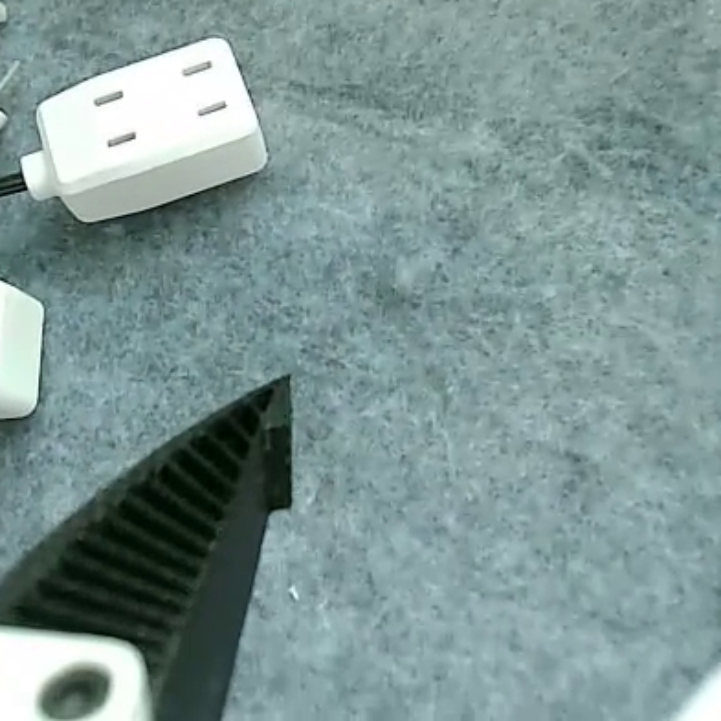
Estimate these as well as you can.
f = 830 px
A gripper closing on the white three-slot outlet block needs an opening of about 3.3 cm.
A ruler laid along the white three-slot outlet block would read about 5.1 cm.
